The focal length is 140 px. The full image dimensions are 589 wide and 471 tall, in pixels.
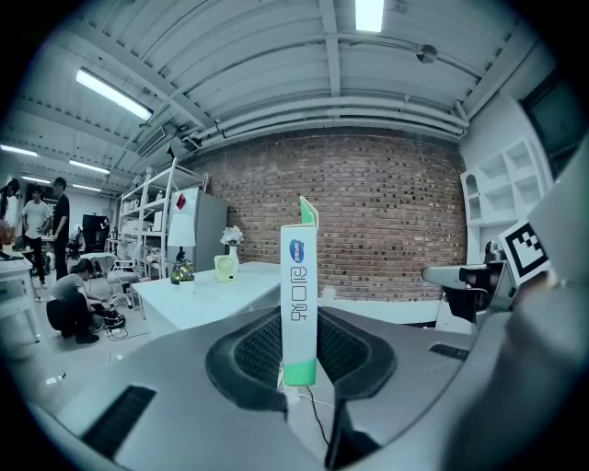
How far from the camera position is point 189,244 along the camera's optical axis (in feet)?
2.146

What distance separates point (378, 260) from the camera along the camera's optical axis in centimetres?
140.6

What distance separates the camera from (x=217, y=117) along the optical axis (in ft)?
5.490

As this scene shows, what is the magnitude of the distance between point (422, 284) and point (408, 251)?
0.468 meters

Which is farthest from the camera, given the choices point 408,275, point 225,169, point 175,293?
point 225,169

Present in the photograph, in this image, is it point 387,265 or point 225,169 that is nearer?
point 387,265

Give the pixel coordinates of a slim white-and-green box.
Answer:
(299, 303)

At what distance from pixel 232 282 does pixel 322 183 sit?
4.575ft

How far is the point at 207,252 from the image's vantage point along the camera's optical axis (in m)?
1.456

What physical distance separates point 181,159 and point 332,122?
280.2 cm

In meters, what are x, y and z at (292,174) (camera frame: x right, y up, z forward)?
(-0.048, 0.783, 1.662)

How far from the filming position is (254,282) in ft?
2.733

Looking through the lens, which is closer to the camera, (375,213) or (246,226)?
(375,213)

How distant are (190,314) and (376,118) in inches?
94.85

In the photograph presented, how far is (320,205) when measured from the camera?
1.572m

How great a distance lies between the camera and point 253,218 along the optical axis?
5.794 feet

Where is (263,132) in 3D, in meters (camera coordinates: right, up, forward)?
(-0.476, 1.543, 1.744)

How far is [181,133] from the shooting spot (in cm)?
168.4
